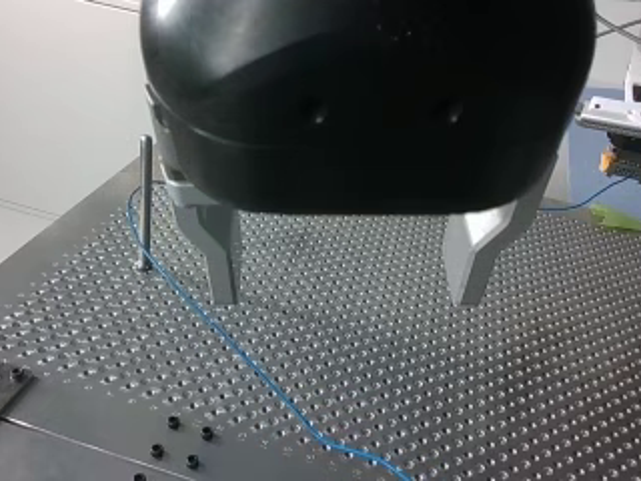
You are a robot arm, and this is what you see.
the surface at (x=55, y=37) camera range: 159 cm
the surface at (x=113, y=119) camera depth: 168 cm
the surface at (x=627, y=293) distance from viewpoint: 82 cm
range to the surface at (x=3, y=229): 183 cm
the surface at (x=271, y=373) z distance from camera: 57 cm
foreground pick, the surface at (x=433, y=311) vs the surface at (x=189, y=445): The surface at (x=189, y=445)
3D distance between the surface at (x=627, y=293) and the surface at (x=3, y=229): 171 cm
